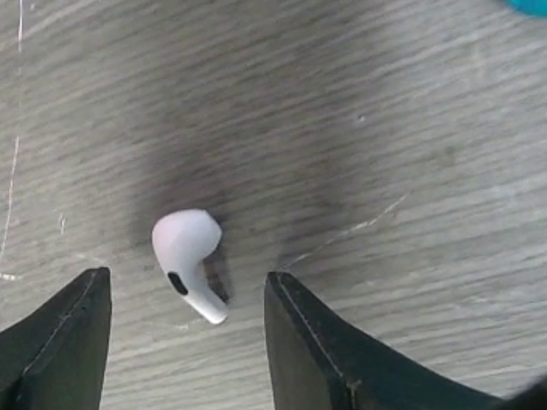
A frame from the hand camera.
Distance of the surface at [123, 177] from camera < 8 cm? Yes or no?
No

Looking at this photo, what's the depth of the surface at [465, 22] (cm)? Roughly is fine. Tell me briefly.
Along the camera's viewing axis, the surface at [465, 22] is 13 cm out.

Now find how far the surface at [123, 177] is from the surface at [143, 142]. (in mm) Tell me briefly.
Between the surface at [143, 142] and the surface at [123, 177], the distance is 11 mm.

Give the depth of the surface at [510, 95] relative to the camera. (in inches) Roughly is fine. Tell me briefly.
The depth of the surface at [510, 95] is 5 in.

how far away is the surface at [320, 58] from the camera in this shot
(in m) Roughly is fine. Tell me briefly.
Measured from the camera, the surface at [320, 58] is 0.13 m away.

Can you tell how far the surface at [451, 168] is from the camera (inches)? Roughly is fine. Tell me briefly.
The range from the camera to the surface at [451, 168] is 5 in.

